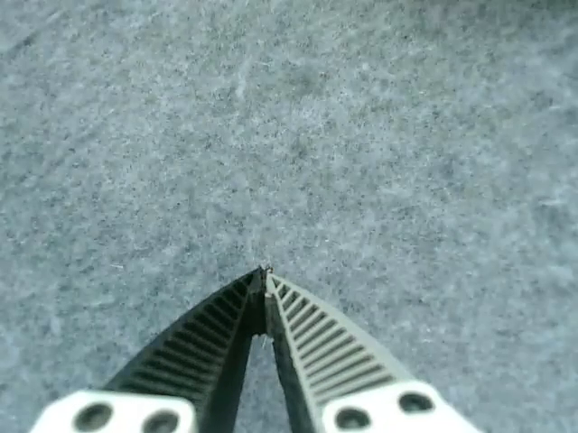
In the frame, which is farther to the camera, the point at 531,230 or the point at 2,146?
the point at 2,146

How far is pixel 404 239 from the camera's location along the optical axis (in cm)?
13.5

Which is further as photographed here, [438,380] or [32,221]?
[32,221]

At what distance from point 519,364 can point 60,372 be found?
0.505 ft

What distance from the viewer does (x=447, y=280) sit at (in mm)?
132

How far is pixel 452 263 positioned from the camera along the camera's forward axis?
0.436 ft

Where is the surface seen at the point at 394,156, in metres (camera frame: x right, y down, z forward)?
(0.036, -0.020, 0.138)

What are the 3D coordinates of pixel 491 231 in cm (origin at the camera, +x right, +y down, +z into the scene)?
(6.6, 0.5, 13.2)

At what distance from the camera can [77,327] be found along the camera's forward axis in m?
0.146

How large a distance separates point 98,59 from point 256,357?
4.90 inches

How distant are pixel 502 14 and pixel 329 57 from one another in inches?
2.37

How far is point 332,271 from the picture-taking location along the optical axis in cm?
13.7

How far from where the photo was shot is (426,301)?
13.3 centimetres

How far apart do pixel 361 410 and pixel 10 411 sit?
0.139m

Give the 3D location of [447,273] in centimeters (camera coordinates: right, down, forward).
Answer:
(5.1, 1.9, 13.3)

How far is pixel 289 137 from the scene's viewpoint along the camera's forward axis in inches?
5.64

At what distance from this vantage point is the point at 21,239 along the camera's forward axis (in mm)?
152

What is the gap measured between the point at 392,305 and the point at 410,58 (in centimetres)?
8.5

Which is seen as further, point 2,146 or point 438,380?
point 2,146

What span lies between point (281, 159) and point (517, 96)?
0.266 ft

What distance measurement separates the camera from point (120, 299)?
0.145 m
